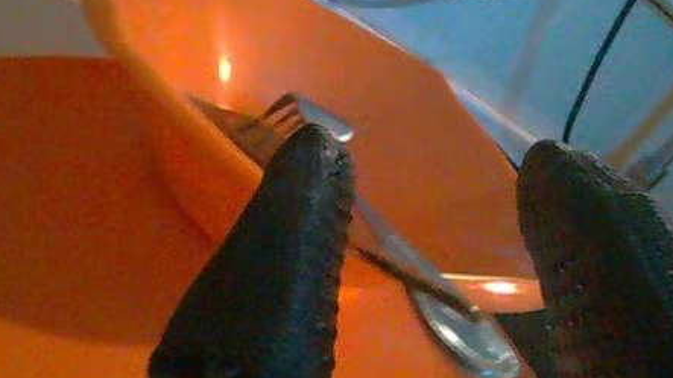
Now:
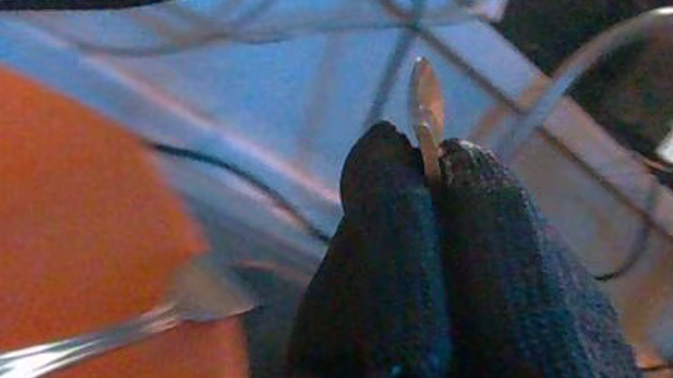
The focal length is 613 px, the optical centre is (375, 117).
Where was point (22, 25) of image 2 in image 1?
out of view
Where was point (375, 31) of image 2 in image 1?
out of view
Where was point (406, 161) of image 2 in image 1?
on the gripper
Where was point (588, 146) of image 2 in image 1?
out of view
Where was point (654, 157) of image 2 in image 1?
out of view
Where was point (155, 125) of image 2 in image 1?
hidden
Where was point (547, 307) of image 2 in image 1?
on the gripper
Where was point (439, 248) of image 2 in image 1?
on the gripper
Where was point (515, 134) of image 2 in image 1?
out of view
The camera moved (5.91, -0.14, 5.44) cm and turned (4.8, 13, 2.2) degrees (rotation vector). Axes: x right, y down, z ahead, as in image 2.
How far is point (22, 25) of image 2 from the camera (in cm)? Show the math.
Match in image 1: out of view, so can't triangulate
Depth by eye ≈ 40.8 cm
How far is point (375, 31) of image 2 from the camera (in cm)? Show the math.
Match in image 1: out of view, so can't triangulate
Depth by eye ≈ 52.0 cm
